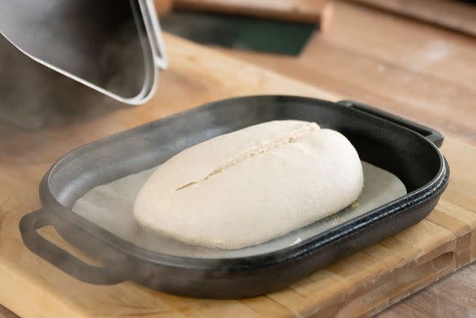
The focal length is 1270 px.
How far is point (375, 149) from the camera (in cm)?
108.3
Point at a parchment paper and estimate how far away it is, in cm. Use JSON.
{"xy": [124, 224], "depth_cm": 98.7}
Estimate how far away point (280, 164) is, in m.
0.986
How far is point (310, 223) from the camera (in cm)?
97.3
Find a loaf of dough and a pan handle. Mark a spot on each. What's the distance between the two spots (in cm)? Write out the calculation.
Loaf of dough: at (250, 185), depth ≈ 96.0 cm
Pan handle: at (61, 254), depth ≈ 93.0 cm
Gap in the image plane ≈ 14.7 cm
Depth gap = 96.0 - 93.0 = 3.0 cm
Distance = sqrt(gap in the image plane^2 + depth gap^2) = sqrt(14.7^2 + 3.0^2) = 15.0 cm
